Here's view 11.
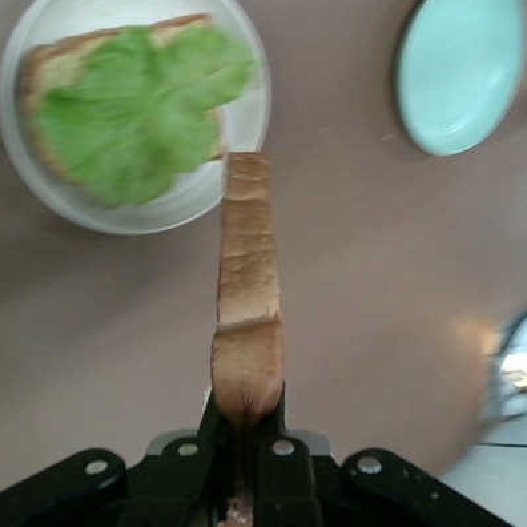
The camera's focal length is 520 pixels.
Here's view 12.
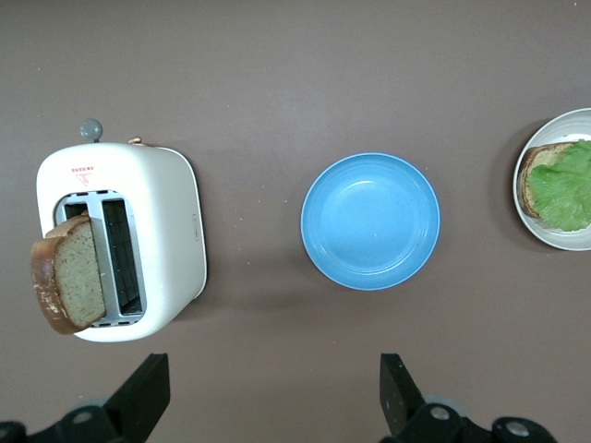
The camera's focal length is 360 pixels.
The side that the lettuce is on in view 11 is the left.
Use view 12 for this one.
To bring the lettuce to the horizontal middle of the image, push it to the left.
